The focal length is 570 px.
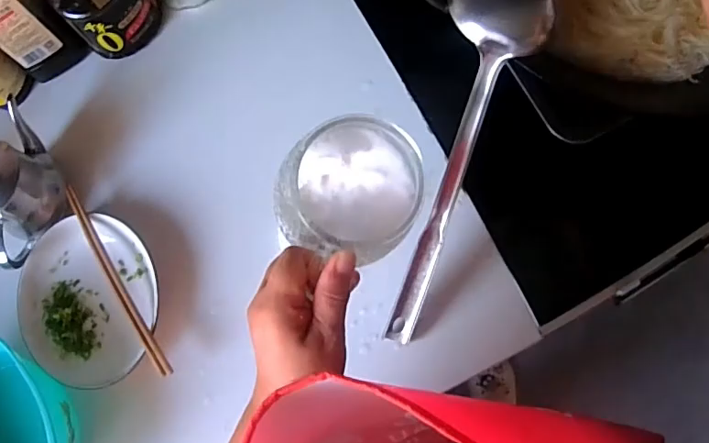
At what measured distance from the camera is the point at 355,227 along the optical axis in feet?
1.31

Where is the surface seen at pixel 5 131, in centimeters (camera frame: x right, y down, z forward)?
(-45.7, -11.4, 62.8)

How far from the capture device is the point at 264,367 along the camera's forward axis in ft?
1.11

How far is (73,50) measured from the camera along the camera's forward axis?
621mm

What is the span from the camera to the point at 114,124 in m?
0.62

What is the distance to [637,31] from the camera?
0.46 meters

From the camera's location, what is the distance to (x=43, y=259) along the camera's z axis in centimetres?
56.6

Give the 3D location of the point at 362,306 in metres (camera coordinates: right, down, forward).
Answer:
(0.008, 0.082, 0.541)

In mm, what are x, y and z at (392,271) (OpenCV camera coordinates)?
(37, 48, 539)

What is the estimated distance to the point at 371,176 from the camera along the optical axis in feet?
1.28

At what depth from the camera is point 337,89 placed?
59.5cm

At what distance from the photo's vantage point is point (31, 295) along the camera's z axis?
55.3 cm
